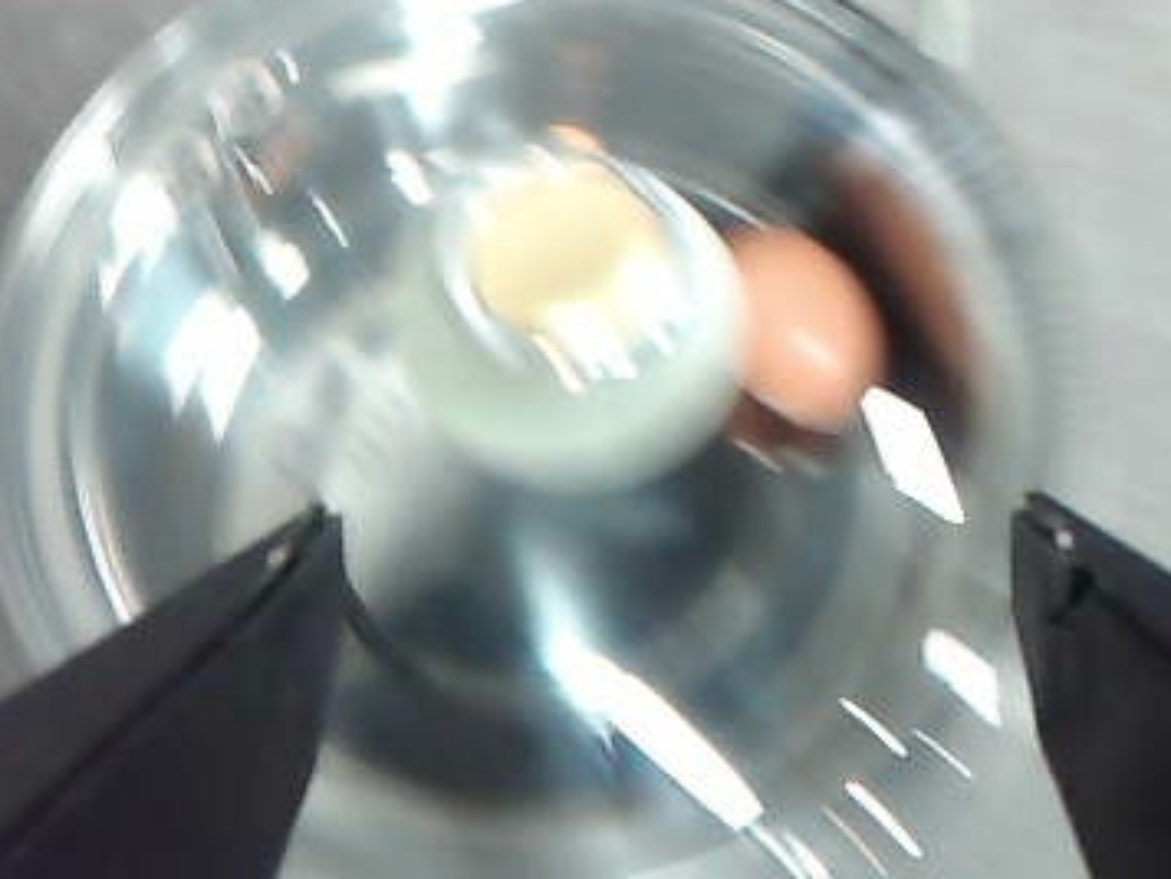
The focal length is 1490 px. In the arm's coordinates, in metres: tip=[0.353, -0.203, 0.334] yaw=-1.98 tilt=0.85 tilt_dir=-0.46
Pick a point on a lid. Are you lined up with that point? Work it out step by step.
Lid: pixel (541, 238)
Where the gripper would land, going straight down: (636, 830)
Gap right in the picture ≈ -0.020 m
Gap up in the picture ≈ 0.097 m
Picture right, in the arm's axes = (cos(yaw), sin(yaw)) = (cos(-1.98), sin(-1.98)) = (-0.398, -0.917)
Picture up, in the arm's axes = (-sin(yaw), cos(yaw)) = (0.917, -0.398)
Move = gap right * picture right + gap up * picture up = -0.020 * (-0.398, -0.917) + 0.097 * (0.917, -0.398) = (0.097, -0.020) m
Goal = tip + move = (0.353, -0.203) + (0.097, -0.020) = (0.450, -0.223) m
Length of the move = sqrt(0.097^2 + (-0.020)^2) = 0.099 m
Lined up (within 0.02 m)? 0.099 >= 0.02, so no
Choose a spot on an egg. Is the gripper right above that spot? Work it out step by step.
Egg: pixel (810, 327)
Where the gripper would land, going straight down: (636, 830)
Gap right in the picture ≈ 0.047 m
Gap up in the picture ≈ 0.133 m
Picture right, in the arm's axes = (cos(yaw), sin(yaw)) = (cos(-1.98), sin(-1.98)) = (-0.398, -0.917)
Picture up, in the arm's axes = (-sin(yaw), cos(yaw)) = (0.917, -0.398)
Move = gap right * picture right + gap up * picture up = 0.047 * (-0.398, -0.917) + 0.133 * (0.917, -0.398) = (0.103, -0.096) m
Goal = tip + move = (0.353, -0.203) + (0.103, -0.096) = (0.456, -0.299) m
Length of the move = sqrt(0.103^2 + (-0.096)^2) = 0.141 m
Lined up (within 0.02 m)? 0.141 >= 0.02, so no
